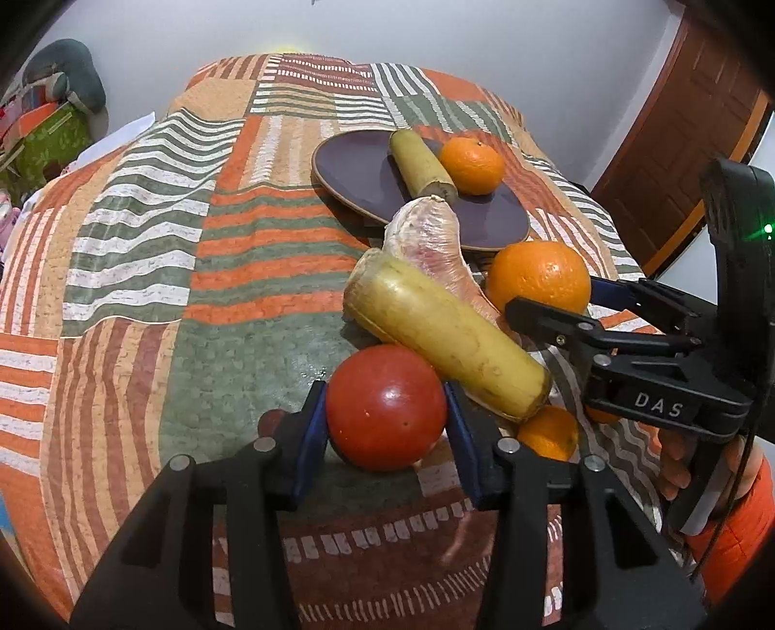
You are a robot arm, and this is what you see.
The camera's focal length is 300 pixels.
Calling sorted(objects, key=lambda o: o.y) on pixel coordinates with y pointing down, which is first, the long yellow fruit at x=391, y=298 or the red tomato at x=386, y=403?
The long yellow fruit.

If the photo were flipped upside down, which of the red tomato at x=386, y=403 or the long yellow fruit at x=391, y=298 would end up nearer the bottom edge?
The long yellow fruit.

